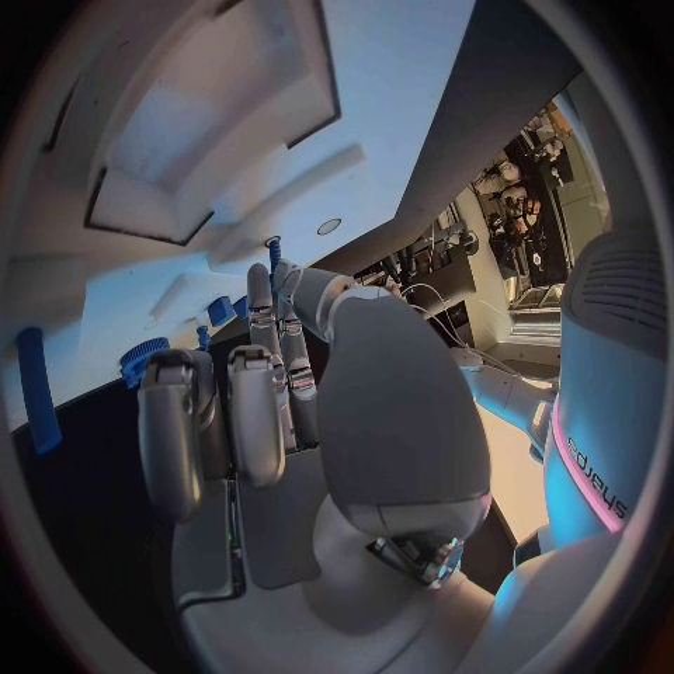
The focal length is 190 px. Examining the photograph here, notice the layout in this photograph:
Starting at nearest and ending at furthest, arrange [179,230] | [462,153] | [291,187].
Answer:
[179,230], [291,187], [462,153]

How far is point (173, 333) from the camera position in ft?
0.548

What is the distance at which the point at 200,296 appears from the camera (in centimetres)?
13.5

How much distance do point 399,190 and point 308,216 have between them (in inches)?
3.98

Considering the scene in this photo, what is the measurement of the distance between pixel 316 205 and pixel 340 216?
0.039 m

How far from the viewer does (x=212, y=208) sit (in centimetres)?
5.1

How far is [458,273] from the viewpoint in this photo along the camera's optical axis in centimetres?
124.0

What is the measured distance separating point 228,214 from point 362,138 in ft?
0.246

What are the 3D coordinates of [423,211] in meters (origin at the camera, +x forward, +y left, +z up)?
(0.277, -0.158, 0.172)

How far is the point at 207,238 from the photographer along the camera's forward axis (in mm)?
85

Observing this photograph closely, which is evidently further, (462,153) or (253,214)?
(462,153)

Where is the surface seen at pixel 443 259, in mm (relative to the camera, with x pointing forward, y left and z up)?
(1275, -866, 481)

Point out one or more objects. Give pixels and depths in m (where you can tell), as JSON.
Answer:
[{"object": "long blue bar", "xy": [40, 392]}, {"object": "small blue peg", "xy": [274, 252], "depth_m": 0.121}]

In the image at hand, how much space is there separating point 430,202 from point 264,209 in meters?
0.273

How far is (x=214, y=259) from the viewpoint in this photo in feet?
0.345

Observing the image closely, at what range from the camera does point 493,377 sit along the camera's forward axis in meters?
0.360

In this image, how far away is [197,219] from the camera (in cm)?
5.1

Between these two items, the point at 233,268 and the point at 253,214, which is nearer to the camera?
the point at 253,214
